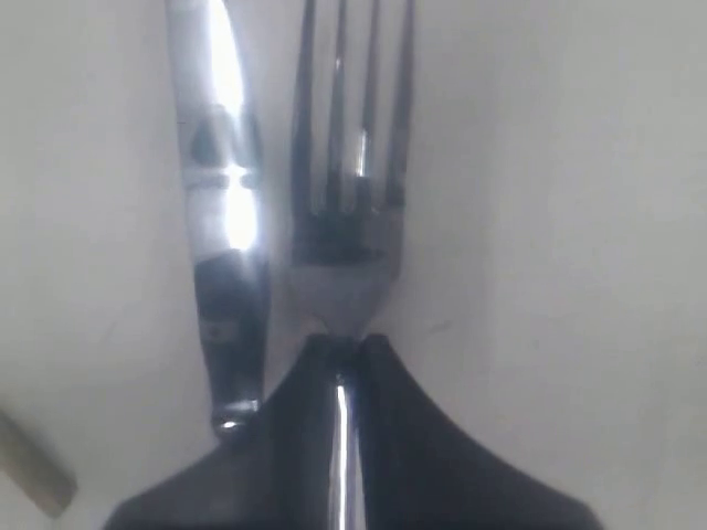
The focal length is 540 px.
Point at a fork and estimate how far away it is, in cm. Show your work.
Position in the image: (347, 237)
Endpoints: (292, 259), (398, 266)
Size in the image = √((398 − 292)² + (266 − 259)²) = 106 px
Actual size ≈ 2.5 cm
Depth = focal length × actual size ÷ size in the image = 540 × 2.5 ÷ 106 = 12.7 cm
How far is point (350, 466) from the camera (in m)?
0.10
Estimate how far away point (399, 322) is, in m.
0.13
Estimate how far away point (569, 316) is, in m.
0.13
